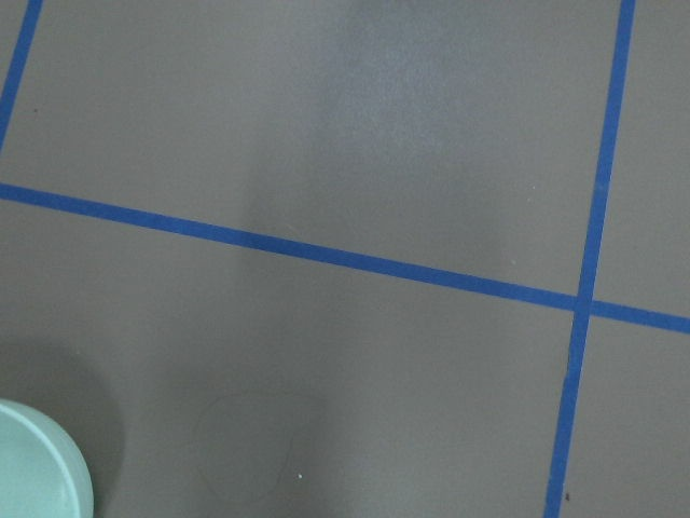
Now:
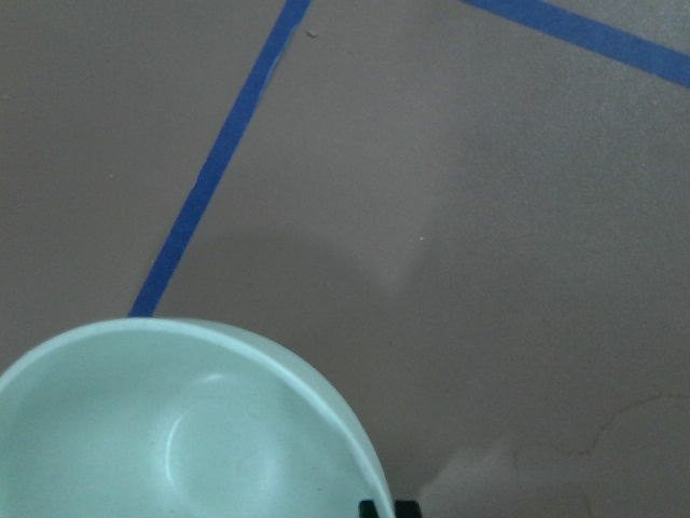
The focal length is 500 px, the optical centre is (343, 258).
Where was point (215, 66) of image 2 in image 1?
out of view
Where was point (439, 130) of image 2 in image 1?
[72, 287]
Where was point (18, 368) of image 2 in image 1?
out of view
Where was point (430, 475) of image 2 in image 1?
[115, 482]
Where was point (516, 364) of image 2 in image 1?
[145, 404]
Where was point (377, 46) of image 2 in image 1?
[26, 247]
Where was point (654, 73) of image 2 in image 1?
[174, 233]
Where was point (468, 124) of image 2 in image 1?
[87, 280]
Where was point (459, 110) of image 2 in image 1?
[81, 273]
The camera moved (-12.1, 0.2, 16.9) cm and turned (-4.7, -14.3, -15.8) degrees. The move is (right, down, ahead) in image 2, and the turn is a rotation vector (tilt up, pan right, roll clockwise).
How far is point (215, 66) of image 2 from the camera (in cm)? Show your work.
In image 1: out of view, so can't triangulate
Estimated depth ≈ 20.7 cm
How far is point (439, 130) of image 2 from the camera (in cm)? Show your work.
In image 1: (72, 287)
Lens distortion: small
With the camera's turn undone = (72, 287) rotated by (4.7, 14.3, 15.8) degrees = (222, 193)
Disparity in x = 222 - 439 = -217 px
Pixels from centre = 222 - 343 = -121 px
Depth = (focal length · move right - pixels from centre · move ahead) / disparity = (500 · (-12.1) - (-121) · 16.9) / (-217) = (-6050 - (-2044.9)) / (-217) = -4005.1 / (-217) = 18.5 cm
